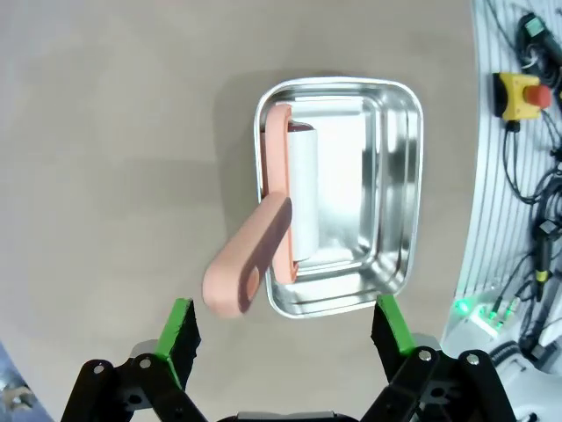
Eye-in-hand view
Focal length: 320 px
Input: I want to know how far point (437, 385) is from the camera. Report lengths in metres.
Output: 0.086 metres
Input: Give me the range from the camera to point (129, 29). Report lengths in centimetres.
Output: 20.9 centimetres
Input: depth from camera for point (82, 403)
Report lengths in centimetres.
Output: 7.0 centimetres
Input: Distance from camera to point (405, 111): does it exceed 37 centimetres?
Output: Nope
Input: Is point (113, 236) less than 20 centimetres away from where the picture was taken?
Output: Nope
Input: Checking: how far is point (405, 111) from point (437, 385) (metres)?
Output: 0.200 metres
